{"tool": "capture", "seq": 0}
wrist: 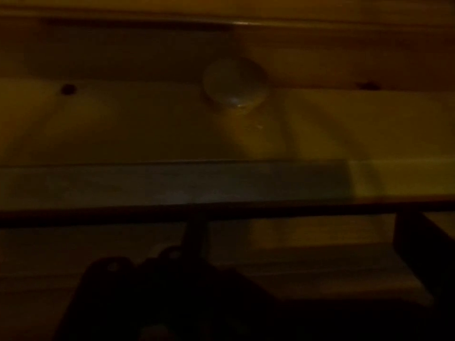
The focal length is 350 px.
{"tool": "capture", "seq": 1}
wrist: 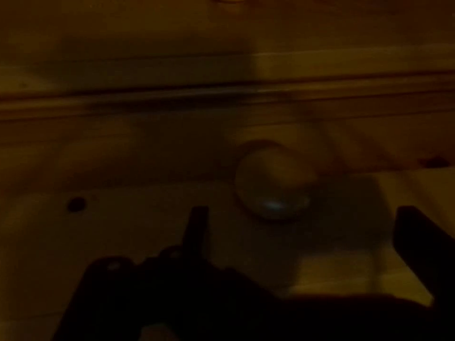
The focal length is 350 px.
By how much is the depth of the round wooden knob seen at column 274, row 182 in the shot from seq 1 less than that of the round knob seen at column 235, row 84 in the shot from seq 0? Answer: 44 mm.
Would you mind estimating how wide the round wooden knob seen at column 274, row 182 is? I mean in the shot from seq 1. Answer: Roughly 42 mm.
